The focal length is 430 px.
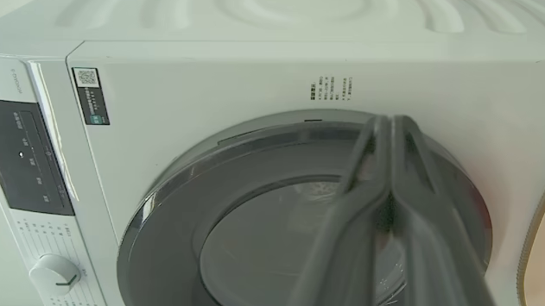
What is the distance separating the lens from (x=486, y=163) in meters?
0.378

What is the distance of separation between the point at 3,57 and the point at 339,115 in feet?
0.808

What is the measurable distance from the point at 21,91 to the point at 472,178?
15.09 inches

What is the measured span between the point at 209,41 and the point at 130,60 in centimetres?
5.8

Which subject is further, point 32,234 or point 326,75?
point 32,234

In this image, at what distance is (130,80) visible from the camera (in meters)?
0.343

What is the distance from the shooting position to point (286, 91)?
0.335 meters

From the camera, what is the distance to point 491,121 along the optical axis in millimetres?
346

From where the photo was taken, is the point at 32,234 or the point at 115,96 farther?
the point at 32,234

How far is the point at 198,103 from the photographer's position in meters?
0.346

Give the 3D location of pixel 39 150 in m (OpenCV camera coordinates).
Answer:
(-0.182, -0.005, 0.389)

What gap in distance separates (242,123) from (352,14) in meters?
0.151

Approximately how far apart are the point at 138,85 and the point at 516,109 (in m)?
0.311

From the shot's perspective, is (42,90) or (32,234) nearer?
(42,90)

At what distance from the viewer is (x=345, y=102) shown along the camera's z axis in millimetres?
338

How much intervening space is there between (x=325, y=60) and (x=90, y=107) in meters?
0.181

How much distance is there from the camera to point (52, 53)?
343 mm

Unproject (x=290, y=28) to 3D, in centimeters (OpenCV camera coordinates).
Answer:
(1.4, -10.7, 36.4)

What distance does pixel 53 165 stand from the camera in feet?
1.299

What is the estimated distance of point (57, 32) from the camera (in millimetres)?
379

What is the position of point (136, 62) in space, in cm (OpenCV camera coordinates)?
(-9.8, -6.7, 33.5)
